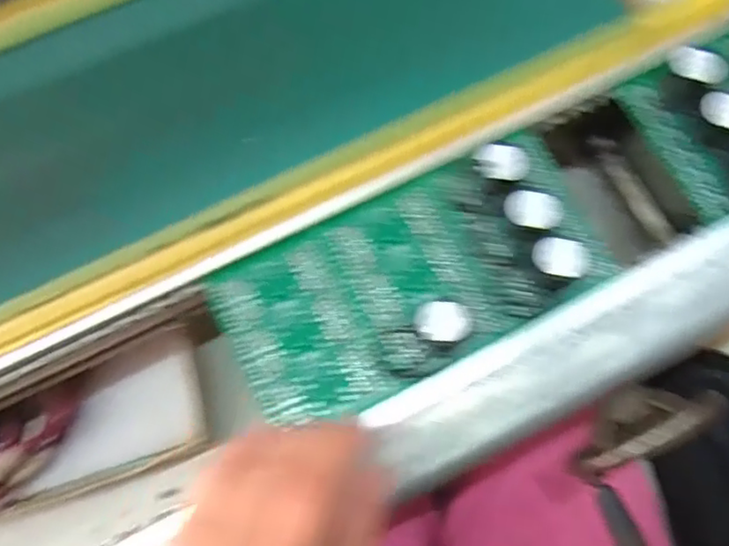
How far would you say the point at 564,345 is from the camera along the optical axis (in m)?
0.319

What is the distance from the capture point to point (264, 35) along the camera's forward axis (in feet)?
1.282

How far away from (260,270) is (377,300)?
2.62 inches

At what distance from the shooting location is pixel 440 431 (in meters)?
0.314

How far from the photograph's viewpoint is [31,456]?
0.407m

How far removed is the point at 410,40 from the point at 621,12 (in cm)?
12.8

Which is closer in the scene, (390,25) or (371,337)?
(371,337)

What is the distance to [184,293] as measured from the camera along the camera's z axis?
35.8 centimetres

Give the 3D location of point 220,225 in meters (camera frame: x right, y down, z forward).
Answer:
(-0.077, -0.026, 0.352)

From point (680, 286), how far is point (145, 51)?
0.326 metres

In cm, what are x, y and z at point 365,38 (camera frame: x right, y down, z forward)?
(0.1, -14.4, 39.5)

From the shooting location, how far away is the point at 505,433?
0.313m

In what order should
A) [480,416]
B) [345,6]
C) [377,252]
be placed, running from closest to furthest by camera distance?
1. [480,416]
2. [377,252]
3. [345,6]

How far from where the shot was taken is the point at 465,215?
35.5 cm

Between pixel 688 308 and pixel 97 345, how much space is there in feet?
1.055

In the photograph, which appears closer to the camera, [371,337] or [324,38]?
[371,337]

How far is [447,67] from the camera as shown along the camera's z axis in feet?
1.302

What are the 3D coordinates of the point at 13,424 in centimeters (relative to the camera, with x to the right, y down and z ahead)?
(-22.0, 9.6, 41.8)

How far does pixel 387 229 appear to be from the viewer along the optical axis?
358mm

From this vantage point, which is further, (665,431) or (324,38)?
(324,38)

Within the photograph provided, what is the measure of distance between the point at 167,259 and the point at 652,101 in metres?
0.291

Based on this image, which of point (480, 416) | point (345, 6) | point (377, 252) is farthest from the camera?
point (345, 6)

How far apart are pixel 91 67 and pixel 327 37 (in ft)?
0.443
